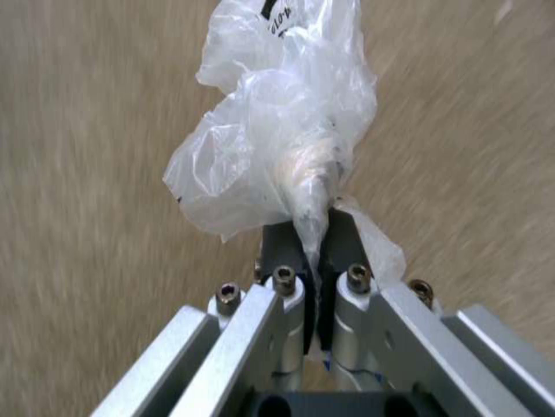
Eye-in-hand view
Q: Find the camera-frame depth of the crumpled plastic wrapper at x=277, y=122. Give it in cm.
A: Around 11.1 centimetres.
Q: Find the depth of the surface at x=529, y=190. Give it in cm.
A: Around 18.1 centimetres.
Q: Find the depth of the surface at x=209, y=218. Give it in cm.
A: Around 12.0 centimetres.
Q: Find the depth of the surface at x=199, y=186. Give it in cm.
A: Around 11.5 centimetres.
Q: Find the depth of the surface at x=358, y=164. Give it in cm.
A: Around 17.2 centimetres.
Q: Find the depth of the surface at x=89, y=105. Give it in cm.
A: Around 16.1 centimetres.
